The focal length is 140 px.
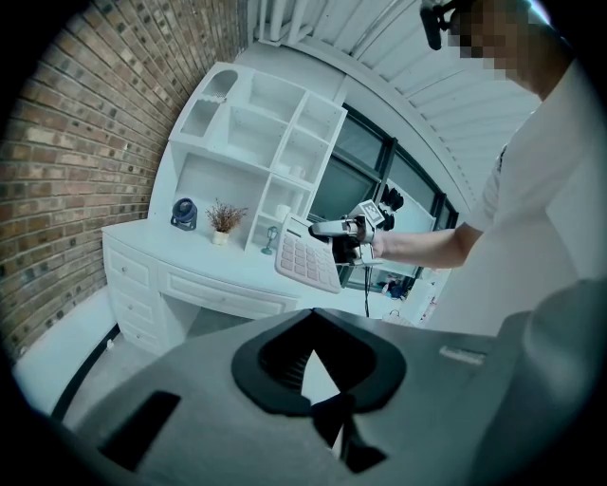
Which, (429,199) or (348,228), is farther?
(429,199)

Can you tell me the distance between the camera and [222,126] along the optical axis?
675 mm

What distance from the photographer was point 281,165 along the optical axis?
1006 mm

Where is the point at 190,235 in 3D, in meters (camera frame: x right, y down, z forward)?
(-0.697, -0.033, 0.722)

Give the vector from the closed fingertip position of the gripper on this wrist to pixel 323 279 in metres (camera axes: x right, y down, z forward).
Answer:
(0.020, 0.008, 0.114)

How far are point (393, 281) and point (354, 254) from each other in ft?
8.30

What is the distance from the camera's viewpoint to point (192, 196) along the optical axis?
92.5cm

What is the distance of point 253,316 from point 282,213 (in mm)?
611

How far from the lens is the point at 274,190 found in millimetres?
1087

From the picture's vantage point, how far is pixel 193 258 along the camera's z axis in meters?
0.53

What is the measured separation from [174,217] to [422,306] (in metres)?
3.07

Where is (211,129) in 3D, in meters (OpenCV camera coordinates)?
(-0.548, -0.652, 0.616)

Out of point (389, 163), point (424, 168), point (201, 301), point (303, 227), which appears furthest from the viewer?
point (424, 168)

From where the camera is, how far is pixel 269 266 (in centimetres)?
77.5

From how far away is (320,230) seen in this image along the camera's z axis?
295 millimetres

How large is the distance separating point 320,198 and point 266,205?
0.76 metres

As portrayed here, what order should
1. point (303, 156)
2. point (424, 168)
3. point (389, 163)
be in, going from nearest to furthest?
point (303, 156)
point (389, 163)
point (424, 168)

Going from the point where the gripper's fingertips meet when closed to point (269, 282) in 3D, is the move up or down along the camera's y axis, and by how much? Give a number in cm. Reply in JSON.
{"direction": "down", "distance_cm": 13.0}

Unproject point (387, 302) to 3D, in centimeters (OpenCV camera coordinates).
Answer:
(124.0, 93.4, 192.1)

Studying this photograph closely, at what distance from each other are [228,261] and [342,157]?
1.55 metres

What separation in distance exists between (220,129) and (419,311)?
10.145ft

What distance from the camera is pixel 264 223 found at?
1.09 metres

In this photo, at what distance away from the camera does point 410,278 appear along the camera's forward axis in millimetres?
2430

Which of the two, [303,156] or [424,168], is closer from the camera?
[303,156]

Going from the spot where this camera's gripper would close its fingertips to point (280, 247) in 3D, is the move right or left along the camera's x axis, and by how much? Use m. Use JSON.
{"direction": "left", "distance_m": 0.049}

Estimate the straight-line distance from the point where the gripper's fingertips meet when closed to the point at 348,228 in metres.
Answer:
0.23
